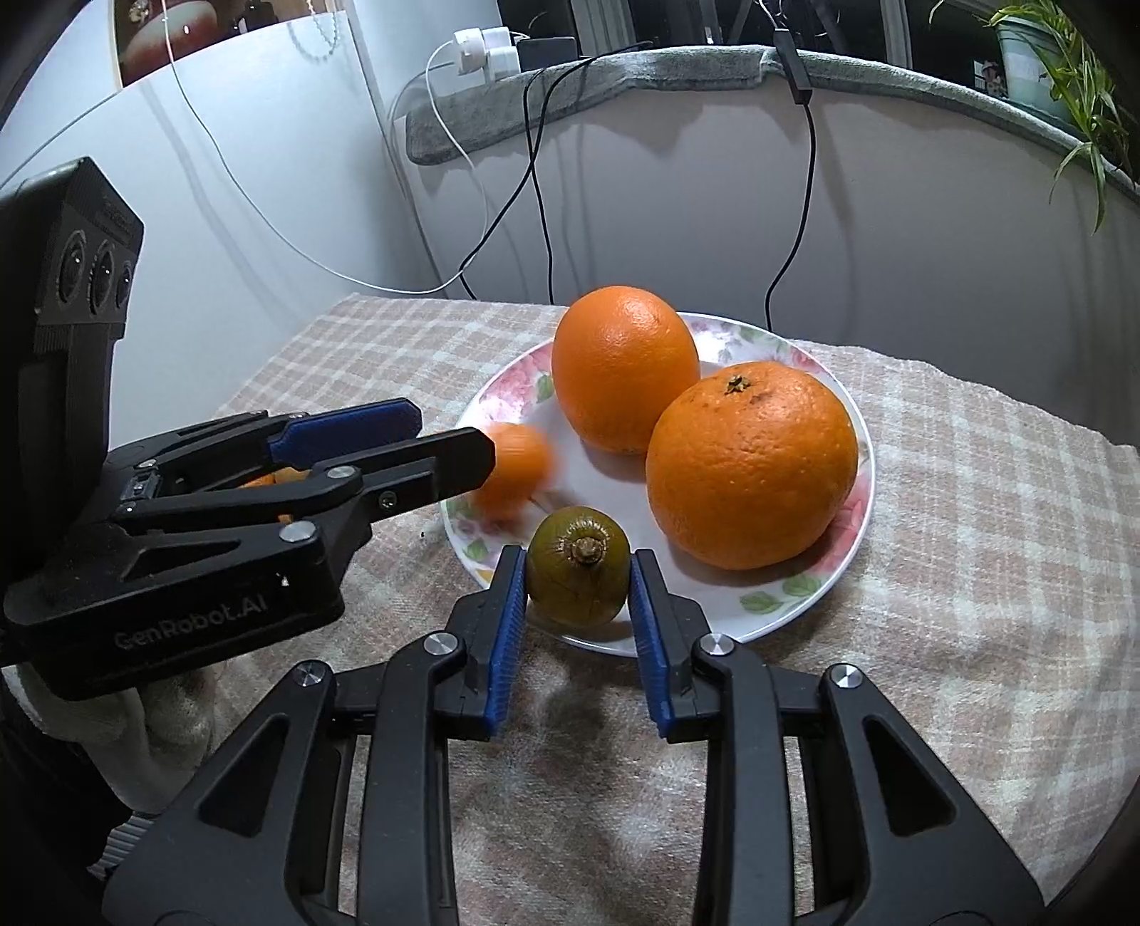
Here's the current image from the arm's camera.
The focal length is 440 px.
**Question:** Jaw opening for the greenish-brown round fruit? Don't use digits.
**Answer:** Twenty-eight millimetres

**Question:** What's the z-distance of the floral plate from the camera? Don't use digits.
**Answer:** One hundred twenty-four millimetres

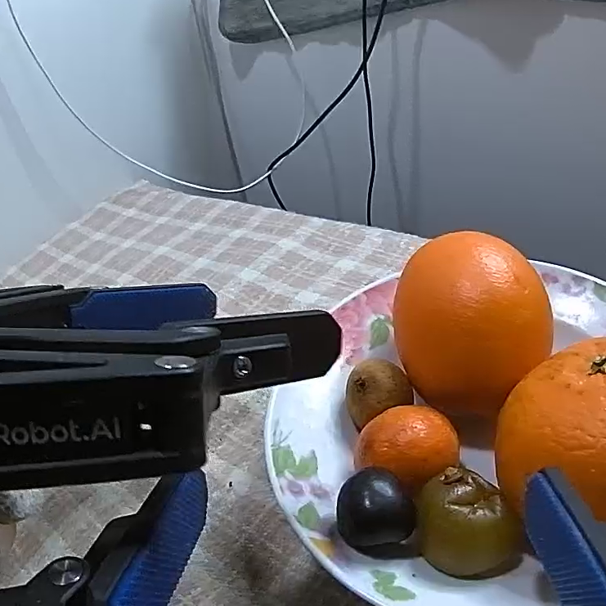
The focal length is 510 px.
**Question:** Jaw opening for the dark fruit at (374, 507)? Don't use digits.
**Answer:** Twenty-four millimetres

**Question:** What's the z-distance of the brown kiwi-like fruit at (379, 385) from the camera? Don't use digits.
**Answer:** One hundred ninety-four millimetres

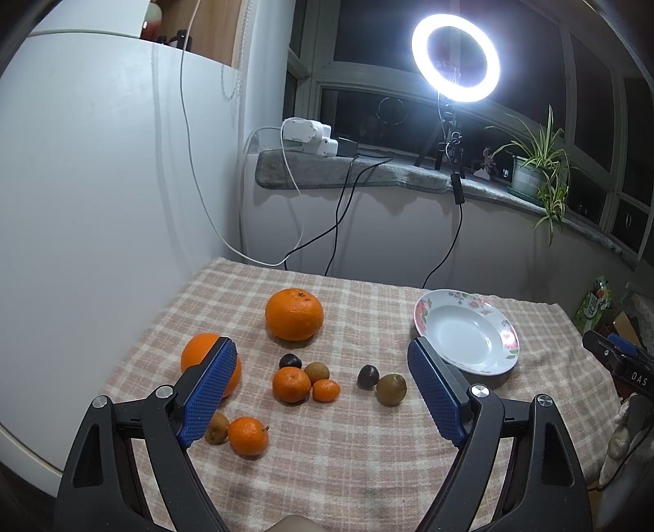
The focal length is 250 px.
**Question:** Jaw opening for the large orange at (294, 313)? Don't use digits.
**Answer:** Seventy-three millimetres

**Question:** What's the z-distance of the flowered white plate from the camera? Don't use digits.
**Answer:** Three hundred thirty-three millimetres

